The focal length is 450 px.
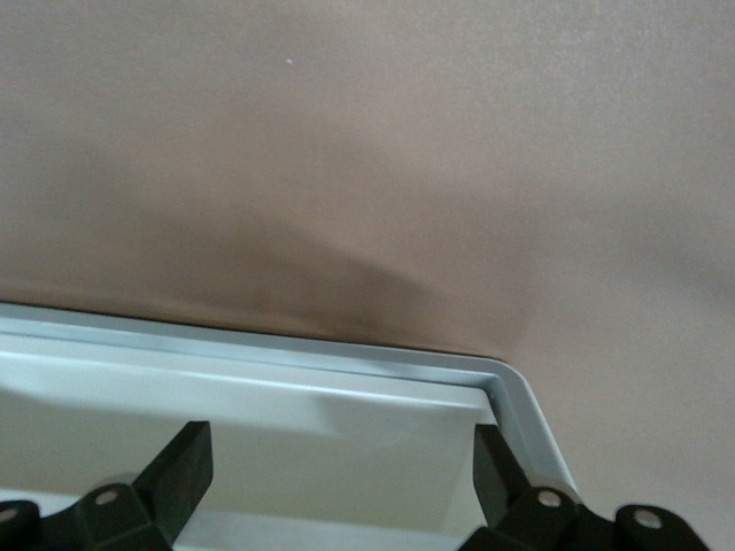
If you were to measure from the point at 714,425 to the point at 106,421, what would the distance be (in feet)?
0.966

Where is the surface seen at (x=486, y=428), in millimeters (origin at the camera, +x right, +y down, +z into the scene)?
(38, 48, 144)

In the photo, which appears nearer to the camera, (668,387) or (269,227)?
(269,227)

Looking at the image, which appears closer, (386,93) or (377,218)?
(386,93)

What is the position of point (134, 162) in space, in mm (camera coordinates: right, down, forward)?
(-91, -45, 170)

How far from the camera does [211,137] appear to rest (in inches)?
6.46

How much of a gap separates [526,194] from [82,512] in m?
0.167

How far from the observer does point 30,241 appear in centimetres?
18.8

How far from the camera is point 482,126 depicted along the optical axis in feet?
0.521

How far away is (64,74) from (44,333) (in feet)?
0.351

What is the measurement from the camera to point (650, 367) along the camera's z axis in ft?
0.683

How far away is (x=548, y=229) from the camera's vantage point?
0.177 meters

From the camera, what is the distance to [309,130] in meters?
0.161

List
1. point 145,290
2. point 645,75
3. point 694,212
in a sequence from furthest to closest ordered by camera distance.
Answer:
point 145,290
point 694,212
point 645,75

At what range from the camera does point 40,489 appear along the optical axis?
0.213 meters

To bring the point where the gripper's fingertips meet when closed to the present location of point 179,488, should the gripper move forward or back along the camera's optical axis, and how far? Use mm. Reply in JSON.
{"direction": "back", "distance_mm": 39}

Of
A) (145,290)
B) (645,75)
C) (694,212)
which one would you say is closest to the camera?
(645,75)

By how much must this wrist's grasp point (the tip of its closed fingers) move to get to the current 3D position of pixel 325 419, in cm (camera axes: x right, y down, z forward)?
(-1.0, -0.1, 3.0)

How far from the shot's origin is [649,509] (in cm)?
9.8

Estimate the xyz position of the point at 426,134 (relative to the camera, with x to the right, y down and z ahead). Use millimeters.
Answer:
(20, -53, 161)

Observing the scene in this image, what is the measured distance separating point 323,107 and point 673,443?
24.1 centimetres

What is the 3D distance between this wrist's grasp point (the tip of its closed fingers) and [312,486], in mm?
62

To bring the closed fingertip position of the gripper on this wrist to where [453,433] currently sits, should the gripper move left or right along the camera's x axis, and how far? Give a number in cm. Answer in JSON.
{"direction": "right", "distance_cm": 4.6}

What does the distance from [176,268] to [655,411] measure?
23.9cm

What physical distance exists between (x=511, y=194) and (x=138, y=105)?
142mm

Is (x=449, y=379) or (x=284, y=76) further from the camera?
(x=449, y=379)

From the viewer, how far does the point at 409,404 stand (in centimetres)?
18.9
